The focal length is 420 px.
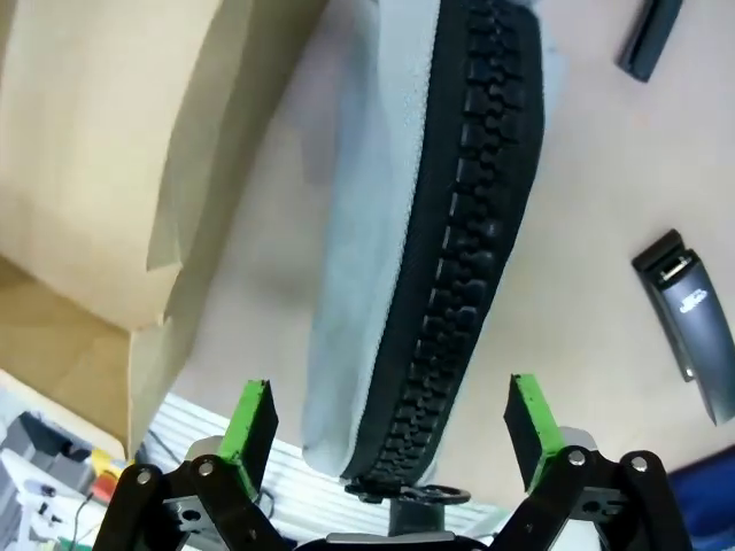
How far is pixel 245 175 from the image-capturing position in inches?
6.94

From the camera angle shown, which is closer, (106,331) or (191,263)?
(191,263)

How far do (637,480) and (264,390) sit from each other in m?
0.116

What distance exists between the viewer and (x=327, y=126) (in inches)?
6.83

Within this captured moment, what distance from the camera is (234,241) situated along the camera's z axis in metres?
0.208

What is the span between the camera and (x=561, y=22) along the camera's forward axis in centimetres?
13.8

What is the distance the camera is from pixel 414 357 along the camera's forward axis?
123mm

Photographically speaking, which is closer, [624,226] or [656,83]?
[656,83]

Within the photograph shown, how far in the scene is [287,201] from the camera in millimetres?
195

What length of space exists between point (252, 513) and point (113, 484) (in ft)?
2.145

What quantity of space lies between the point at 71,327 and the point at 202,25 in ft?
0.670

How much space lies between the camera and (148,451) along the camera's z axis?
580 millimetres

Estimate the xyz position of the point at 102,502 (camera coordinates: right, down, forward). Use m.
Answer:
(-0.472, 0.388, 0.572)

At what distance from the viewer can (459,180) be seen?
0.097 metres

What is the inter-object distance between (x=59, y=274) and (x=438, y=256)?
0.855ft

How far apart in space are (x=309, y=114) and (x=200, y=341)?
0.509ft

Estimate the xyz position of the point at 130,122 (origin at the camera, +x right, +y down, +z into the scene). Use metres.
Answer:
(-0.119, -0.083, 0.177)

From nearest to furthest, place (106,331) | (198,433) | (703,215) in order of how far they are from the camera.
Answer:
(703,215) < (106,331) < (198,433)

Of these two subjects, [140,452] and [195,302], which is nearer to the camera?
[195,302]

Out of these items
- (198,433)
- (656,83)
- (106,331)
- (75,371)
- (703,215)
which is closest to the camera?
(656,83)

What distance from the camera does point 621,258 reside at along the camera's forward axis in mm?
192

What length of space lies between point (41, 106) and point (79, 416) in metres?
0.180

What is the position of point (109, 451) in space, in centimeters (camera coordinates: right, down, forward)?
(-14.9, 9.6, 19.7)
